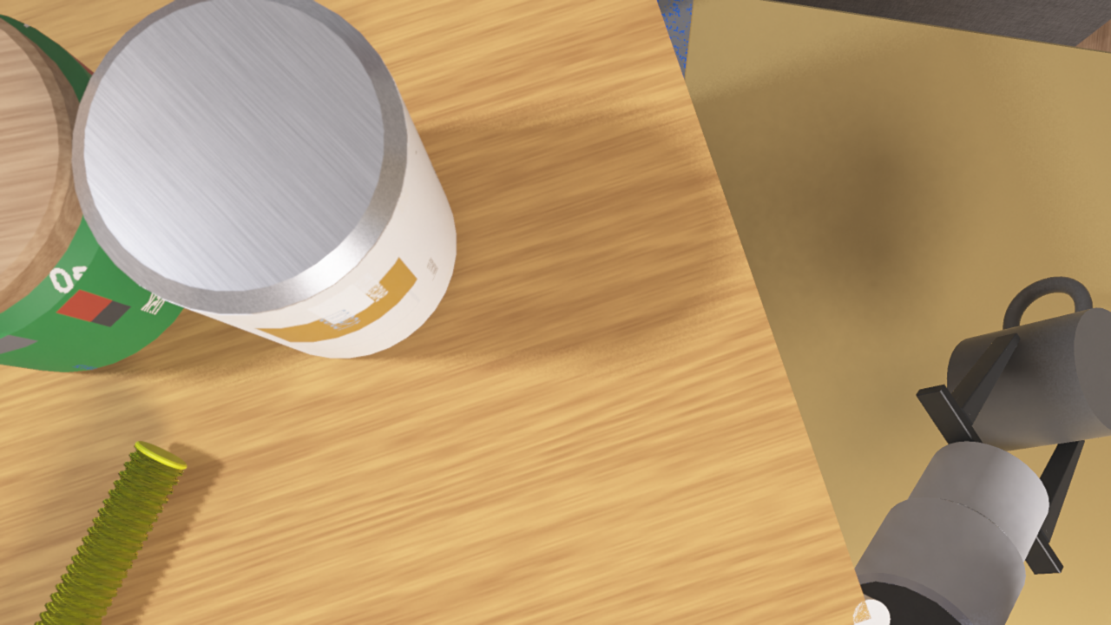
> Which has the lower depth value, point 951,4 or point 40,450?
point 40,450
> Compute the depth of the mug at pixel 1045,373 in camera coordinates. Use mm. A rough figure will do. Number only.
655
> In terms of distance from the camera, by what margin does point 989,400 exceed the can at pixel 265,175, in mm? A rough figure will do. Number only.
452
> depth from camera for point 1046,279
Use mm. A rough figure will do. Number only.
723
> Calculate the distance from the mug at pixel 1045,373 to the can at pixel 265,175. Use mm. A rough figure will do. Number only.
536
